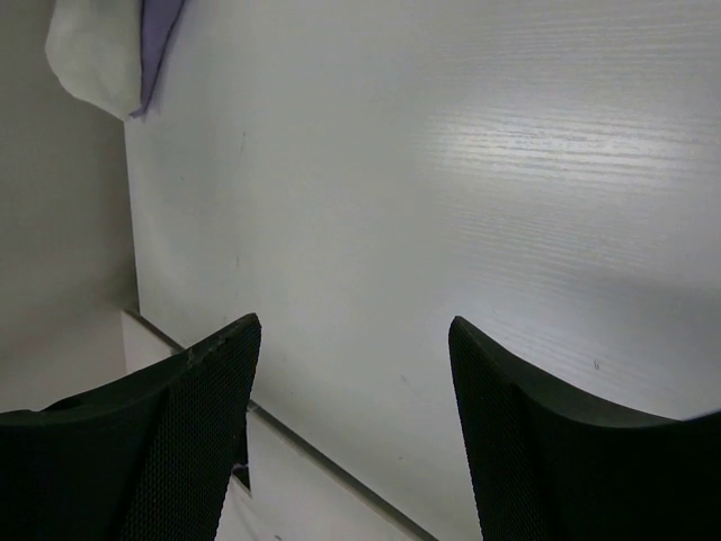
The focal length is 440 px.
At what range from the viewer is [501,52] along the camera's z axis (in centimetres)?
25.6

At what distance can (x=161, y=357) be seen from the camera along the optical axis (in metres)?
0.683

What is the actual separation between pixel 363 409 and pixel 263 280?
0.565 ft

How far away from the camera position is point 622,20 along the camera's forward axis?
0.214m

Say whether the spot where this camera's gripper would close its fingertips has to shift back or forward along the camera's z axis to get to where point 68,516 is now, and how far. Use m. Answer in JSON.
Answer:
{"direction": "back", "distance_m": 0.089}

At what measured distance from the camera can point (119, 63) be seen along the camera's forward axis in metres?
0.518

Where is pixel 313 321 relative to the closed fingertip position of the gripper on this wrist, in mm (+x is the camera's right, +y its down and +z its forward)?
(-48, 32, 270)

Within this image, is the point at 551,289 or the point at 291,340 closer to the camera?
the point at 551,289

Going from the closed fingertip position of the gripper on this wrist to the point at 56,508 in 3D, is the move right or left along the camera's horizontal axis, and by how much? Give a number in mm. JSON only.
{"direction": "left", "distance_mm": 36}

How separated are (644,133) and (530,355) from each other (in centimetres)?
14.0

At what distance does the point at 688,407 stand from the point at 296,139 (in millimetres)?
338

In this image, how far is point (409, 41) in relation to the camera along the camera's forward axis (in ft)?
0.971

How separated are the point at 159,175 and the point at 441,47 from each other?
0.458m

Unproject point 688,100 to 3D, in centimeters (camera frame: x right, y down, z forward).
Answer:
(14.7, -7.7, 20.2)

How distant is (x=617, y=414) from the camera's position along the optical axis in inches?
2.76

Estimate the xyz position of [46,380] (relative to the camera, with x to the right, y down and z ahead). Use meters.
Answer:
(-0.526, 0.184, 0.710)

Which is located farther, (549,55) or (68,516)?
(549,55)

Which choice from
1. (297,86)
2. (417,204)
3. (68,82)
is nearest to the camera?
(417,204)

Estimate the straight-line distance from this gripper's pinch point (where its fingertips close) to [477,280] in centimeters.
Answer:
16.3

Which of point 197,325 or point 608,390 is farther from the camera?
point 197,325

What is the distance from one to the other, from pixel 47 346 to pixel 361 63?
68.9 centimetres

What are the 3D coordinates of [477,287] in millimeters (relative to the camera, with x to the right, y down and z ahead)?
(71, 14, 294)

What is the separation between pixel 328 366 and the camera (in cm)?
41.6

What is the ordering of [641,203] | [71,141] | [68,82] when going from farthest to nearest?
[71,141] > [68,82] > [641,203]

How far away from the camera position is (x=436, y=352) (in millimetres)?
326

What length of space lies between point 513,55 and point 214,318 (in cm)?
45.2

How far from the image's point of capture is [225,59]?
445 millimetres
